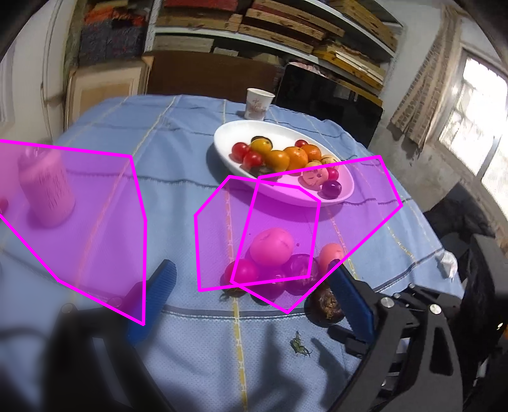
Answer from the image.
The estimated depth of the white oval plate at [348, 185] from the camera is 12.1 inches.
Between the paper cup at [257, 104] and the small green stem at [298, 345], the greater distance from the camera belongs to the paper cup.
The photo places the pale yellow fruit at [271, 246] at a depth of 6.8 inches.
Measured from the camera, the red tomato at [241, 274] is 6.2 inches away.
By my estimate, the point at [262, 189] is 9.4 inches from the camera.
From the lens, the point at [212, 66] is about 38.5 inches away.
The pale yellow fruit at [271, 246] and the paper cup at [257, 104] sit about 16.0 inches from each other.
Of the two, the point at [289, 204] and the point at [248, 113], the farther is the point at [248, 113].
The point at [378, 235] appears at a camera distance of 11.0 inches.
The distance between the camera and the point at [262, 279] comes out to 6.4 inches.
